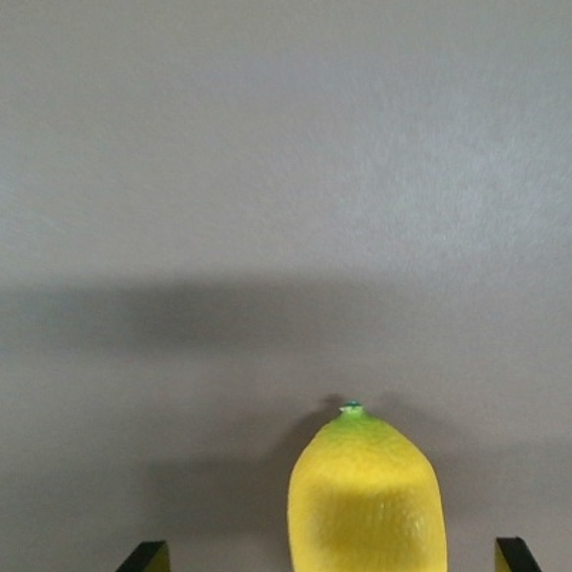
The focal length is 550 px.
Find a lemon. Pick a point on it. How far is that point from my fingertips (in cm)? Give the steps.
Where the fingertips would meet: pixel (333, 545), depth ≈ 16.4 cm
Lemon: pixel (364, 505), depth ≈ 17.3 cm
Ahead = object depth - fingertip depth = 17.3 - 16.4 = 0.9 cm
Right of the fingertips ≈ 0.9 cm
Down from the fingertips ≈ -0.9 cm
Straight-line distance = √(ahead² + right² + down²) = √(0.9² + 0.9² + (-0.9)²) = 1.6 cm
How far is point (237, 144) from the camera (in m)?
0.211
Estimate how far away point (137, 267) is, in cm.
21.7
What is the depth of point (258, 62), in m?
0.206
